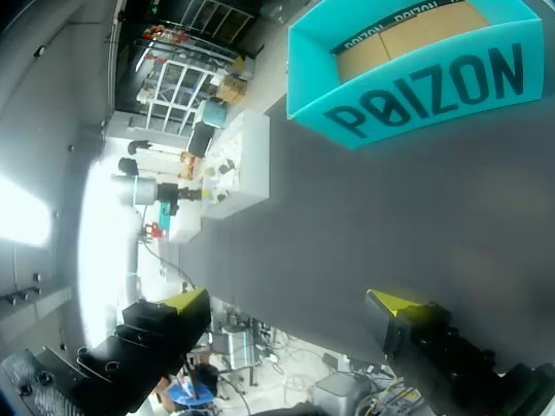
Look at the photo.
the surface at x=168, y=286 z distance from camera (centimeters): 376
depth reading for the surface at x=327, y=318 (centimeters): 40
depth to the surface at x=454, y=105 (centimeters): 20
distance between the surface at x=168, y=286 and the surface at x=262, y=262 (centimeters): 405
